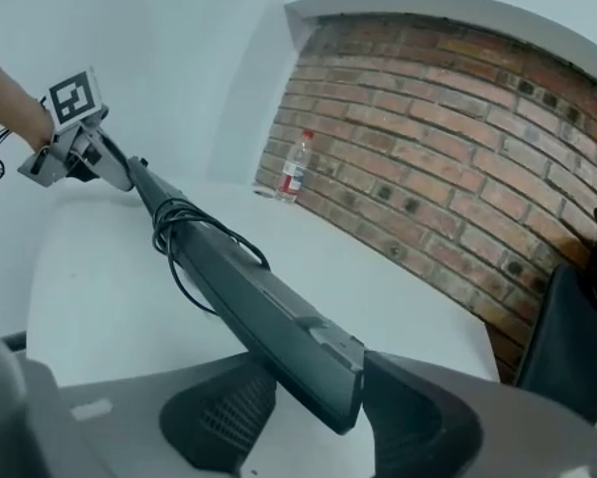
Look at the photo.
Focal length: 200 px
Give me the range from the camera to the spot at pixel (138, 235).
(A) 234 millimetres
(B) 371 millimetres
A
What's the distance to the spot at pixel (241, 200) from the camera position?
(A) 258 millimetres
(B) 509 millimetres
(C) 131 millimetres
B
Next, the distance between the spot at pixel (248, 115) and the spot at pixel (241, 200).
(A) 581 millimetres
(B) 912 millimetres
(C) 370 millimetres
C
